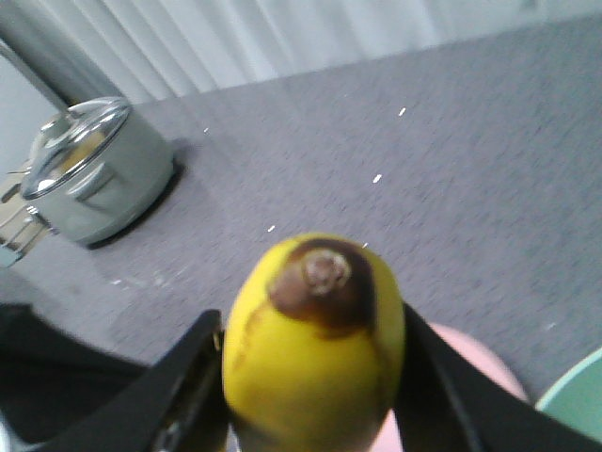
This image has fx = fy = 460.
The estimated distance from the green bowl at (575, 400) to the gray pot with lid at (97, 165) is 0.706 meters.
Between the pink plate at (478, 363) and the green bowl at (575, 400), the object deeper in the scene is the pink plate.
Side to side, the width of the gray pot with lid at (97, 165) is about 0.233 meters.
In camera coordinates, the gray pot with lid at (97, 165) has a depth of 0.739 meters.
